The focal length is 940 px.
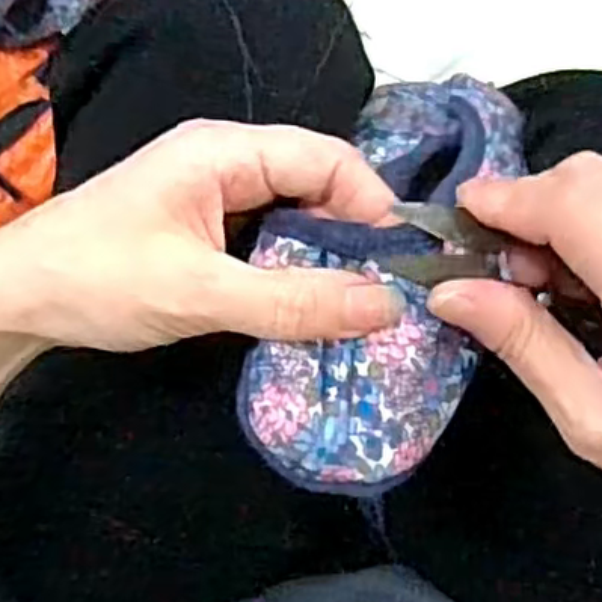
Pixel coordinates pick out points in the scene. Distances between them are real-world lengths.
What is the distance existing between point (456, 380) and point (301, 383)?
0.184ft

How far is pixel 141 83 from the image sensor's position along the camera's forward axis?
0.352m

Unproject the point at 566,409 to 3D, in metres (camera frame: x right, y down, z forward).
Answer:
(0.075, 0.031, 0.261)

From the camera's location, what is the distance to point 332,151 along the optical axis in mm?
272

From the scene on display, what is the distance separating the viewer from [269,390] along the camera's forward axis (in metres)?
0.268

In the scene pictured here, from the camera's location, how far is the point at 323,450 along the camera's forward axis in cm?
26.4

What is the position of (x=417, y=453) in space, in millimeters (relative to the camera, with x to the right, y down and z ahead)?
(35, 46, 278)

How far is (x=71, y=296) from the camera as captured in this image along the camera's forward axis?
265 mm

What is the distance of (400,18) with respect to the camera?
0.857 metres

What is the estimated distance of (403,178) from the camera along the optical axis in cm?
35.2

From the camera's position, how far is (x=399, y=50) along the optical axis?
84.2 centimetres

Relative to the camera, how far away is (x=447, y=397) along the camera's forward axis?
29.0cm

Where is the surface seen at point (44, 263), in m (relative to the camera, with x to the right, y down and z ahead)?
(-0.072, -0.011, 0.270)
